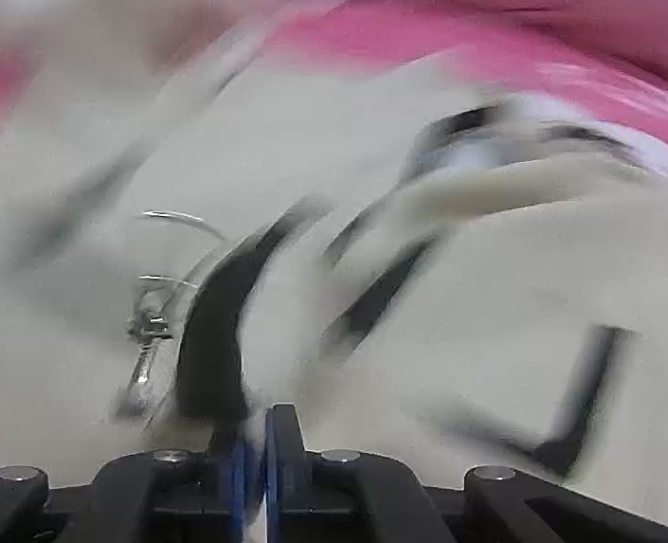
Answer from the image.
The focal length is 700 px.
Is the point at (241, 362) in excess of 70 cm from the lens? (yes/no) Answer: No
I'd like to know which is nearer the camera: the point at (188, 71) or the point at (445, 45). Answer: point at (188, 71)
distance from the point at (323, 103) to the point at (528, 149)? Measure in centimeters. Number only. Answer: 16.3
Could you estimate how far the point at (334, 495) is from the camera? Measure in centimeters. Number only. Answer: 9.9
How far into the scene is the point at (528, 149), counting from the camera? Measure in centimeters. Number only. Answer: 53.3
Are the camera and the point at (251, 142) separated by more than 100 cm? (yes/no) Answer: No
